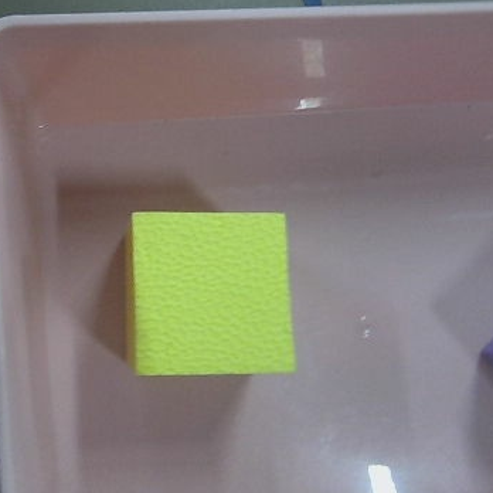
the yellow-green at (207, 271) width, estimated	6.3 cm
